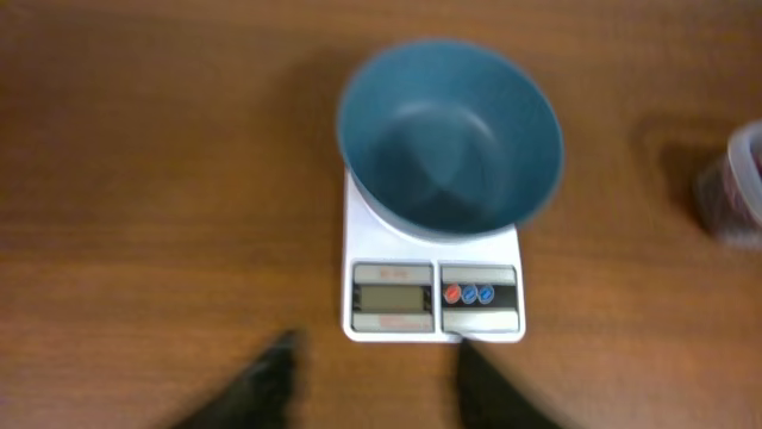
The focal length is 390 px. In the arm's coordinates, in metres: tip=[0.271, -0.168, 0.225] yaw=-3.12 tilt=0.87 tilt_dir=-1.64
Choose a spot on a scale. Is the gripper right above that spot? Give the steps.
Scale: pixel (432, 291)
Where the gripper would land: (346, 371)
Gap right in the picture ≈ 0.068 m
Gap up in the picture ≈ 0.063 m
Picture right, in the arm's axes = (cos(yaw), sin(yaw)) = (cos(-3.12), sin(-3.12)) = (-1.000, -0.022)
Picture up, in the arm's axes = (-sin(yaw), cos(yaw)) = (0.022, -1.000)
Move = gap right × picture right + gap up × picture up = 0.068 × (-1.000, -0.022) + 0.063 × (0.022, -1.000) = (-0.067, -0.064) m
Goal = tip + move = (0.271, -0.168) + (-0.067, -0.064) = (0.204, -0.232) m
Length of the move = √((-0.067)² + (-0.064)²) = 0.093 m
Lined up (within 0.02 m)? 0.093 ≥ 0.02, so no
